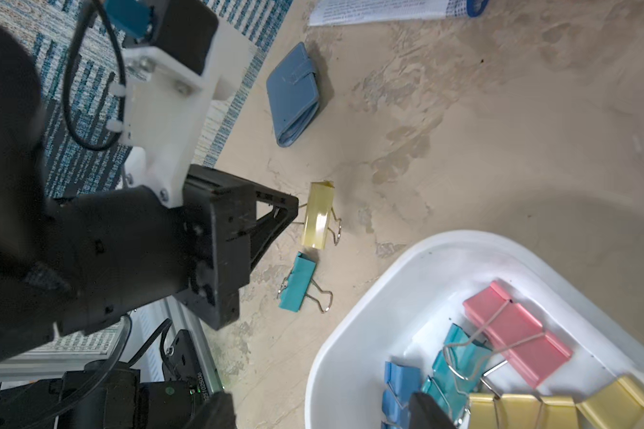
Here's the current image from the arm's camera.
To push the pink clip at column 541, row 355 closer to the teal binder clip at column 297, row 281, which way in the camera image should the gripper shove it, left or right?
Left.
Relative to the teal binder clip at column 297, row 281, does the pink clip at column 541, row 355 belong to the background or the foreground of the shot?
The foreground.
Suppose a calibration error shifted a marker from the pink clip at column 541, row 355 to the teal binder clip at column 297, row 281. In which direction is the shift, left or right?
Left.
If a sonar at the camera pinged, whose echo would come back last, the teal binder clip at column 297, row 281 or the pink clip at column 541, row 355?
The teal binder clip.
